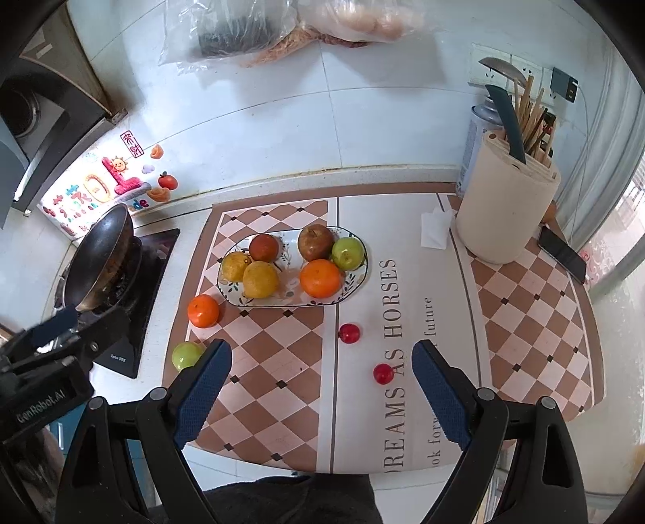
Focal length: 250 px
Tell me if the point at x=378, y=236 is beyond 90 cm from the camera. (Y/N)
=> N
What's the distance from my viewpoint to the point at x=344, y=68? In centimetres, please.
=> In this image, the depth of the point at x=344, y=68 is roughly 31.3 cm.
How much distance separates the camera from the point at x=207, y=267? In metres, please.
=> The point at x=207, y=267 has a depth from the camera of 0.497 m.
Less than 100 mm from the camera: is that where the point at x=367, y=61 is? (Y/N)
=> N
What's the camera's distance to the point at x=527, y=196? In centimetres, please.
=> From the lens, the point at x=527, y=196 is about 24.8 cm away.
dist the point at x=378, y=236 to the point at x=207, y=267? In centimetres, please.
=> The 3D distance between the point at x=378, y=236 and the point at x=207, y=267 comes to 36.0 cm.
